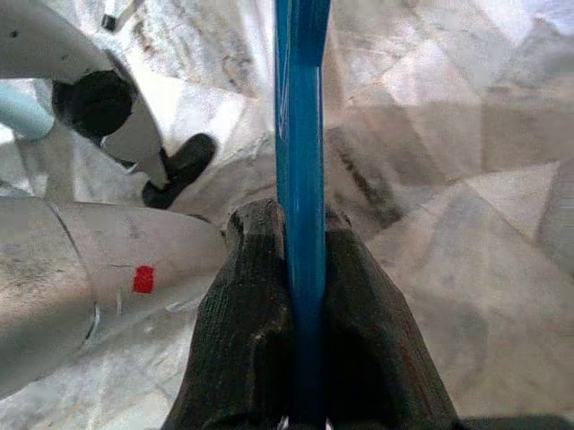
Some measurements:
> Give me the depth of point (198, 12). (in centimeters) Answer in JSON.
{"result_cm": 80.1}
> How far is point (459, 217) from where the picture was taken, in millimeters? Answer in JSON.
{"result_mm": 691}
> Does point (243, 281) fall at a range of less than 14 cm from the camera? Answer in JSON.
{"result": true}
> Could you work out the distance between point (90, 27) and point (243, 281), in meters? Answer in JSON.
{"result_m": 0.983}
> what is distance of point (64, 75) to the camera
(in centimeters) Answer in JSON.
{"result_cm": 35.0}
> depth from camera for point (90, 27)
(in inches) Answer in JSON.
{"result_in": 32.2}
